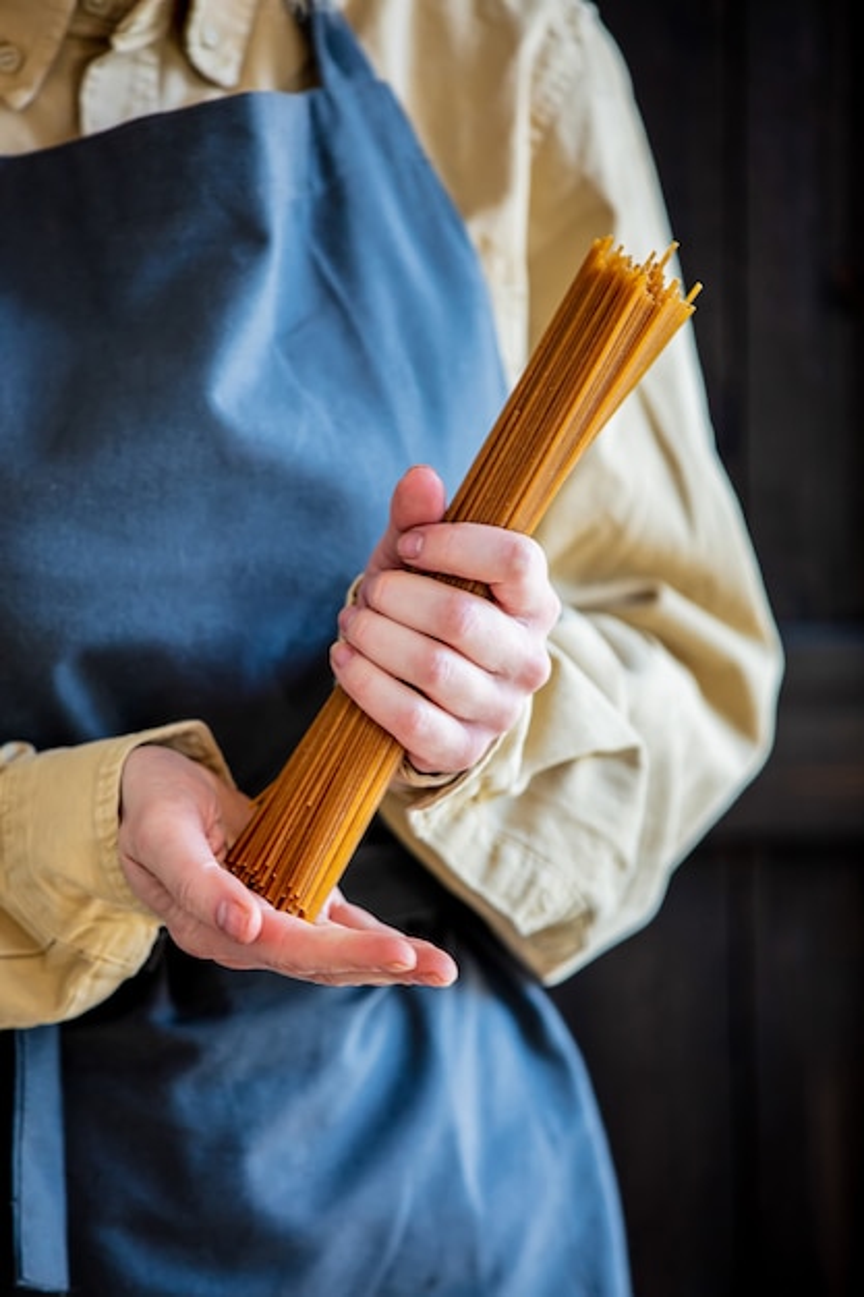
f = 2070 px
### What does the bundle of spaghetti measure lengthwise?
9.6 inches.

